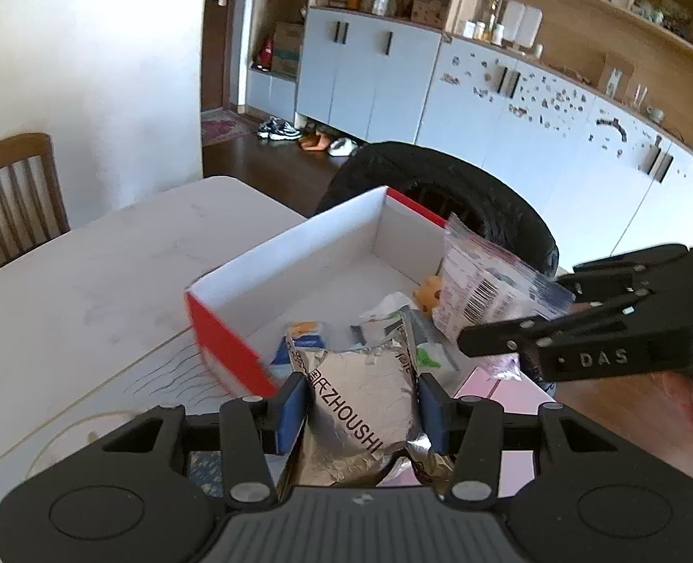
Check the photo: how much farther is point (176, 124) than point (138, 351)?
78.3 centimetres
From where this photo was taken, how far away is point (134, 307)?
39.7 centimetres
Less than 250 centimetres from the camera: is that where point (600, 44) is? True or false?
true
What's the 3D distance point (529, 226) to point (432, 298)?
35.5 centimetres
